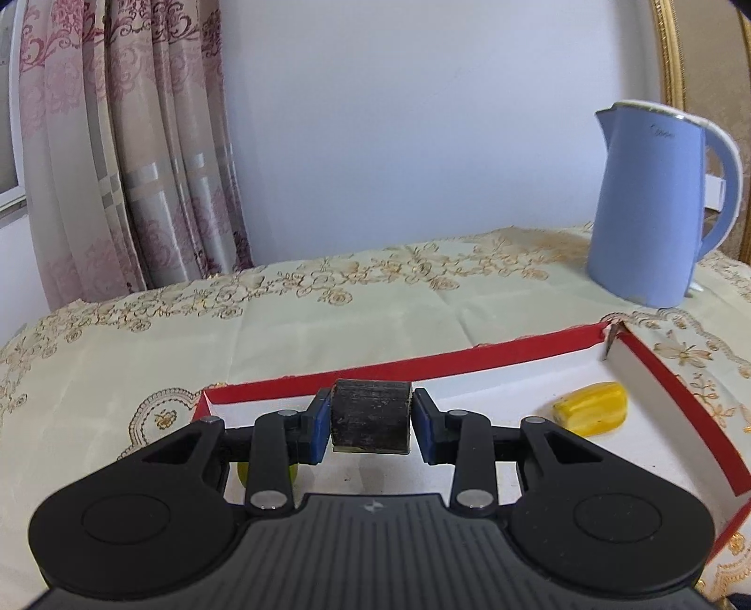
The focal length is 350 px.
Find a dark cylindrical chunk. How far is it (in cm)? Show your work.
Pixel: (370, 408)
Opposite edges: (369, 453), (371, 381)
Span in pixels = √((371 - 369)² + (453 - 381)²) = 72 px
Actual span ≈ 3.0 cm
Distance = focal length · actual span / span in pixels = 350 · 3.0 / 72 = 14.6 cm
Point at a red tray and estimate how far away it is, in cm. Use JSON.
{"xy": [469, 361], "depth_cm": 23.0}
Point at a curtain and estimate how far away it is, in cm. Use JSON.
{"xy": [131, 164], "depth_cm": 57.2}
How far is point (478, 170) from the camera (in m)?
0.886
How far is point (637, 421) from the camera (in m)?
0.186
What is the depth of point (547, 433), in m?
0.084
